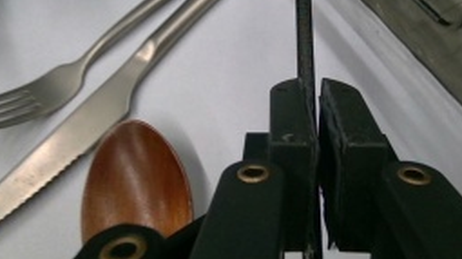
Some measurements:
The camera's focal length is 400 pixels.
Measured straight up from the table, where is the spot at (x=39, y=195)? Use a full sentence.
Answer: Relative to the table, the height of the spot at (x=39, y=195) is 0 millimeters.
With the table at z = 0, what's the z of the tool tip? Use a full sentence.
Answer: The fingertips are 52 millimeters off the table.
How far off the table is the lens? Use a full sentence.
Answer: The lens's height over the table is 151 millimeters.
